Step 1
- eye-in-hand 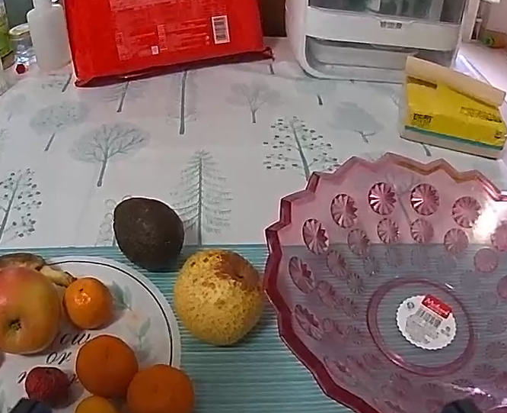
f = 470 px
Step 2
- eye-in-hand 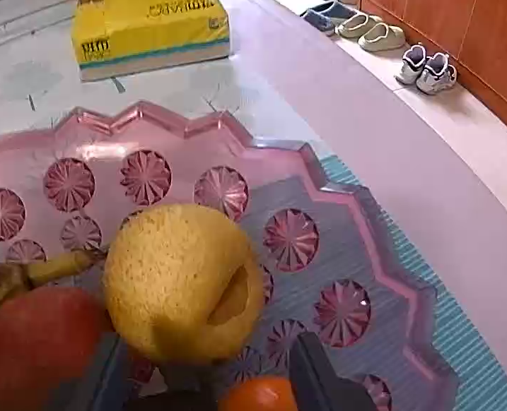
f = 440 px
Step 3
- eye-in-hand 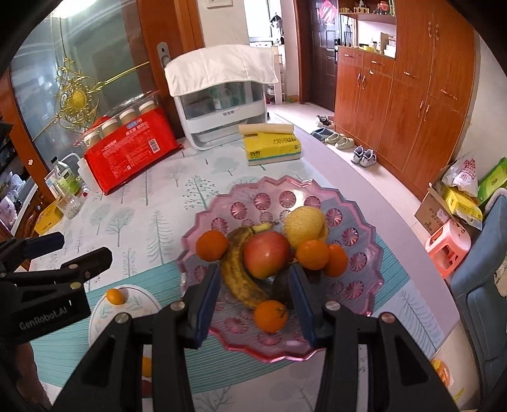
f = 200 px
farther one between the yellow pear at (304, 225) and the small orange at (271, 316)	The yellow pear.
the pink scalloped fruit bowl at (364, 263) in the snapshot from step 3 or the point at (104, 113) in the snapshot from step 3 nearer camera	The pink scalloped fruit bowl at (364, 263) in the snapshot from step 3.
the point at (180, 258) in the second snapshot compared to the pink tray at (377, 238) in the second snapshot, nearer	The point at (180, 258) in the second snapshot.
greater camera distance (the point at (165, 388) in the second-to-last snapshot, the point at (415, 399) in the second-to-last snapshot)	The point at (165, 388) in the second-to-last snapshot.
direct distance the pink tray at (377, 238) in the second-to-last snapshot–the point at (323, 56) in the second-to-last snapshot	26.1 cm.
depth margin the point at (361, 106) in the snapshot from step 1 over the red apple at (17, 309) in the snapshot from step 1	31.7 cm.
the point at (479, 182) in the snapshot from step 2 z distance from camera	29.5 cm.
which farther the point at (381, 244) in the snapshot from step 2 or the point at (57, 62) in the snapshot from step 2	The point at (57, 62) in the snapshot from step 2.
